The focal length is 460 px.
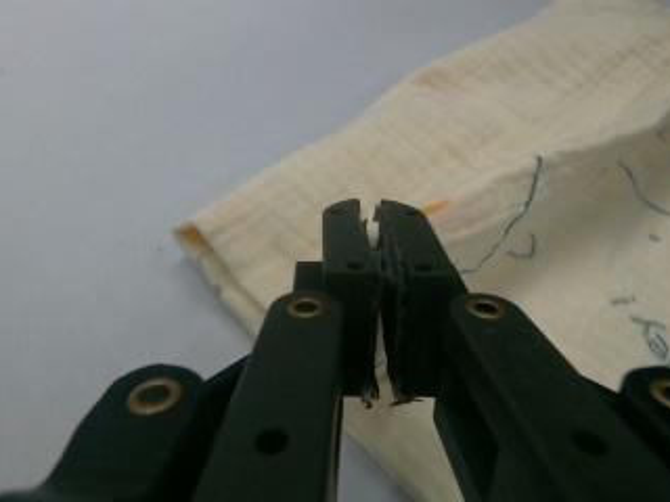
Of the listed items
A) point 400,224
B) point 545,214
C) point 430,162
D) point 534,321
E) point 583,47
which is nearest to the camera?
point 400,224

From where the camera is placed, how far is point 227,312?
0.510ft

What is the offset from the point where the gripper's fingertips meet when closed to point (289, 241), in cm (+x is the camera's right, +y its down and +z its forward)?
(-2.2, 0.1, 6.2)

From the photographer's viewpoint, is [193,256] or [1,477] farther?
[193,256]

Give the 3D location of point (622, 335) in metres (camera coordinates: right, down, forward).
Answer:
(0.093, 0.028, 0.146)

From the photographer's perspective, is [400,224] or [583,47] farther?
[583,47]

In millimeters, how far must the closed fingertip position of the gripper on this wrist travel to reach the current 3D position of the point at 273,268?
63

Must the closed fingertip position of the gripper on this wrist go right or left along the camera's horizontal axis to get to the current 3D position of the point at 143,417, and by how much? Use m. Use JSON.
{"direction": "left", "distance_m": 0.030}

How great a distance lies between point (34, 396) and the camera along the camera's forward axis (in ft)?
0.45

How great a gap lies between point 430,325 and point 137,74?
246 mm

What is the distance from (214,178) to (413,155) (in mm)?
89

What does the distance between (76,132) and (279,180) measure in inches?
4.43

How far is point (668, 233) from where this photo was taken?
0.18 m

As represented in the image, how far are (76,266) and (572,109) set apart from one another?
237 millimetres

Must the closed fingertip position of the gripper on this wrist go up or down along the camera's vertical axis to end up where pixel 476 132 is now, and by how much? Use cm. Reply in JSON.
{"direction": "up", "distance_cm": 5.2}

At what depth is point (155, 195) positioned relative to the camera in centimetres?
19.3

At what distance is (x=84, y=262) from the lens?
0.556 feet

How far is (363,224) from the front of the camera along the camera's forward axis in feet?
0.34

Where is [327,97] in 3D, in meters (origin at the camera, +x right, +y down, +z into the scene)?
(-0.004, -0.082, 0.241)

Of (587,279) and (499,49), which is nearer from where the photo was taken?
(587,279)

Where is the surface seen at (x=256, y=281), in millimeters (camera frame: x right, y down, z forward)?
(-28, 11, 161)

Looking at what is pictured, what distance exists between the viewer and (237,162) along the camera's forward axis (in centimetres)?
20.7

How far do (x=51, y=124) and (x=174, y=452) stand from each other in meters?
0.23

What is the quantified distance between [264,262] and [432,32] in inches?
8.34

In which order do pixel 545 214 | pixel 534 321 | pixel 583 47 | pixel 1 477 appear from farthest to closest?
1. pixel 583 47
2. pixel 545 214
3. pixel 534 321
4. pixel 1 477

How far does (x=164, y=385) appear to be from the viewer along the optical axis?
6.3 cm

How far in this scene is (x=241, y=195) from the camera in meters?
0.18
